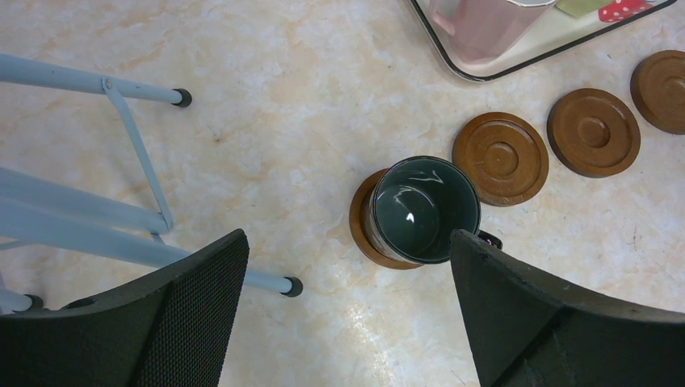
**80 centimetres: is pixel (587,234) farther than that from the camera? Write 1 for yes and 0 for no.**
0

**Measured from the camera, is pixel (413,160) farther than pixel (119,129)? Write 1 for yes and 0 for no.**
0

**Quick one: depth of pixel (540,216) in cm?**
39 centimetres

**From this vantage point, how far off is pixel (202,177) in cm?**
37 centimetres

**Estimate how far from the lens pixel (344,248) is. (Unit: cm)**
37 centimetres

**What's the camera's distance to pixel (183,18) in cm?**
41 centimetres

